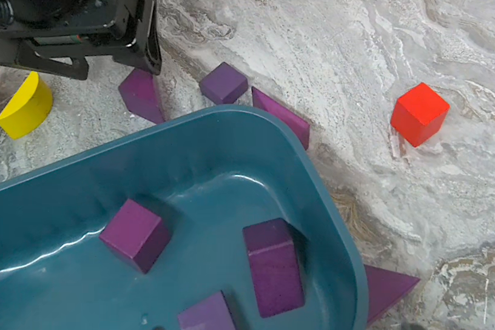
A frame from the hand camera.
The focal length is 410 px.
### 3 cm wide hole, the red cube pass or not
nope

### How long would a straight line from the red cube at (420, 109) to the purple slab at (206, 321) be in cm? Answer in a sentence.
The distance from the red cube at (420, 109) to the purple slab at (206, 321) is 20.8 cm.

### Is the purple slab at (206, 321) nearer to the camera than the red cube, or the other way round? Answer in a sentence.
In this photo, of the red cube and the purple slab at (206, 321), the one closer to the camera is the purple slab.

